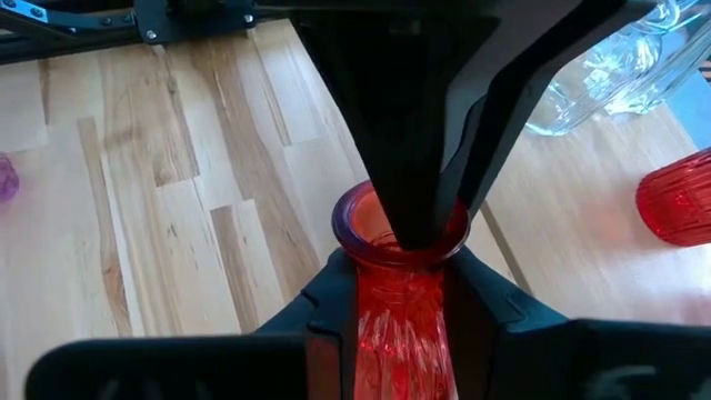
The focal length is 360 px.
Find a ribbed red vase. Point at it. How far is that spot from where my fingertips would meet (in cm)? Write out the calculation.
Where the fingertips would meet: pixel (397, 261), depth: about 10.9 cm
Ribbed red vase: pixel (674, 188), depth: about 24.1 cm
Ahead = object depth - fingertip depth = 24.1 - 10.9 = 13.2 cm
Right of the fingertips: about 20.1 cm
Down from the fingertips: about -2.6 cm
Distance = sqrt(ahead^2 + right^2 + down^2) = sqrt(13.2^2 + 20.1^2 + (-2.6)^2) = 24.2 cm
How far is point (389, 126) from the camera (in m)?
0.08
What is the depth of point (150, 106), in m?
0.39
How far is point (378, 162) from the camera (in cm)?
9.0
